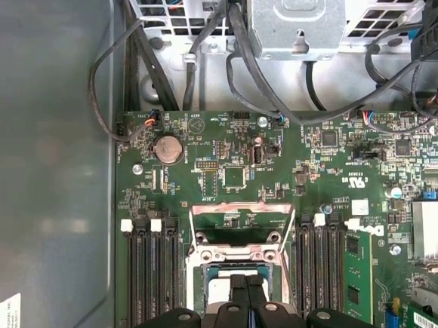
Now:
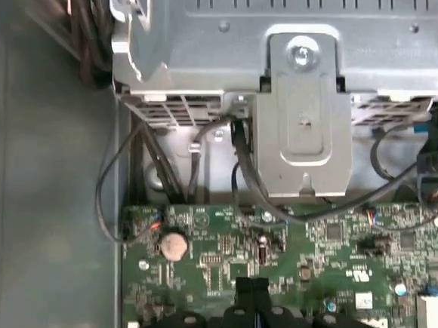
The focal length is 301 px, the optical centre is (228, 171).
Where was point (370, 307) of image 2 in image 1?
[366, 213]
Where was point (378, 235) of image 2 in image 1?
[374, 142]
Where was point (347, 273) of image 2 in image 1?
[343, 179]
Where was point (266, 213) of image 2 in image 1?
[262, 118]
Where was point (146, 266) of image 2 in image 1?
[140, 171]
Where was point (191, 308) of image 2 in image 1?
[186, 213]
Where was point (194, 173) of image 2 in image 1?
[189, 84]
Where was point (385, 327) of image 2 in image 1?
[381, 234]
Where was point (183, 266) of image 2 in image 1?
[178, 171]
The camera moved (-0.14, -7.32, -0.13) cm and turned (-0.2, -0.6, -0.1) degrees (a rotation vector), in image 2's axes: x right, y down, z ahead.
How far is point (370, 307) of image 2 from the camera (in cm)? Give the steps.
In image 1: (366, 213)
Lens distortion: small
With the camera's turn undone = (366, 213) rotated by (0.2, 0.6, 0.1) degrees = (370, 212)
Shift in y = 212 - 307 = -95 px
Pixels from centre = 212 - 171 = 41 px
Depth = (focal length * move down - pixels from centre * move ahead) / shift = (301 * (-7.32) - 41 * (-0.13)) / (-95) = (-2203.32 - (-5.33)) / (-95) = -2197.99 / (-95) = 23.1 cm
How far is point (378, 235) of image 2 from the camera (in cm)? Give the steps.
In image 1: (374, 142)
Lens distortion: small
With the camera's turn undone = (374, 142) rotated by (0.2, 0.6, 0.1) degrees = (378, 141)
Shift in y = 141 - 235 = -94 px
Pixels from centre = 141 - 171 = -30 px
Depth = (focal length * move down - pixels from centre * move ahead) / shift = (301 * (-7.32) - (-30) * (-0.13)) / (-94) = (-2203.32 - 3.9) / (-94) = -2207.22 / (-94) = 23.5 cm
